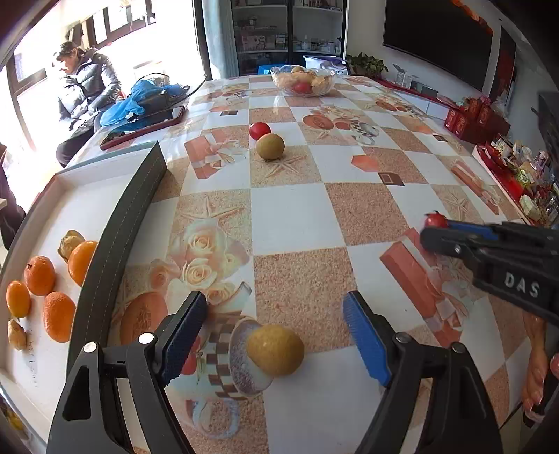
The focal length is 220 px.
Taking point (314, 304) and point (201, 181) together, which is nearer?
point (314, 304)

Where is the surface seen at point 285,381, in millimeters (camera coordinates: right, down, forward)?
(6, 74, 94)

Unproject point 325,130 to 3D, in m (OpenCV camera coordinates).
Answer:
(0.063, -0.136, 0.240)

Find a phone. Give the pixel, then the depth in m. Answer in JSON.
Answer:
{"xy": [143, 127], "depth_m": 0.272}

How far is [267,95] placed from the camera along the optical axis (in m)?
0.335

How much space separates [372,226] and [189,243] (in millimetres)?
136

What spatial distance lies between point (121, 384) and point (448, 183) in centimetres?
35.7

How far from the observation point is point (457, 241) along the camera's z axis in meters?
0.102

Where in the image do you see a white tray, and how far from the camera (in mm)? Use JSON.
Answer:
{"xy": [138, 196], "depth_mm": 152}

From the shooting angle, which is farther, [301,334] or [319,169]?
[319,169]

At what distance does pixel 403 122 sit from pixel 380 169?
0.190 metres

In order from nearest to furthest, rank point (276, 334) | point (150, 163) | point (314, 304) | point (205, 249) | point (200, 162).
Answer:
1. point (276, 334)
2. point (314, 304)
3. point (205, 249)
4. point (150, 163)
5. point (200, 162)

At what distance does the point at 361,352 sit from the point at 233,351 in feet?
0.217

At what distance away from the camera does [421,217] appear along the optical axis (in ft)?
0.518

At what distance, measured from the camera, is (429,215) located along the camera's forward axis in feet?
0.439

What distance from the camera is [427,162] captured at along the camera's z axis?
211 mm

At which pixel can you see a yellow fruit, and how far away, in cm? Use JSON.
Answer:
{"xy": [275, 350], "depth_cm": 8.6}

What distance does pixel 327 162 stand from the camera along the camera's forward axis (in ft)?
0.652

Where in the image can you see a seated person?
(87, 87)

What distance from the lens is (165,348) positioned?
0.216ft

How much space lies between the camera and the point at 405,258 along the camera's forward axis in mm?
135
